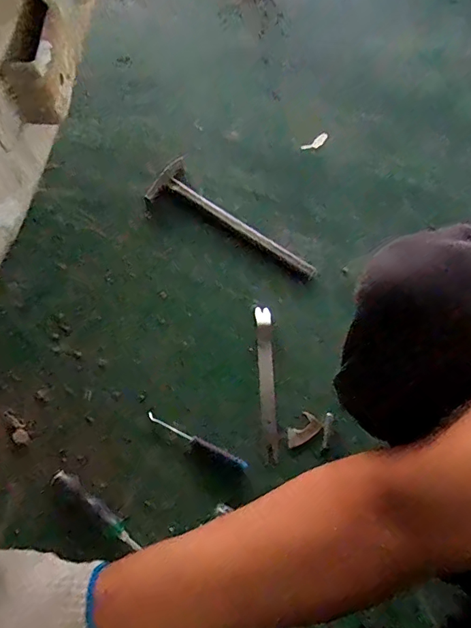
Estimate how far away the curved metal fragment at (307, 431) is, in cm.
67.7
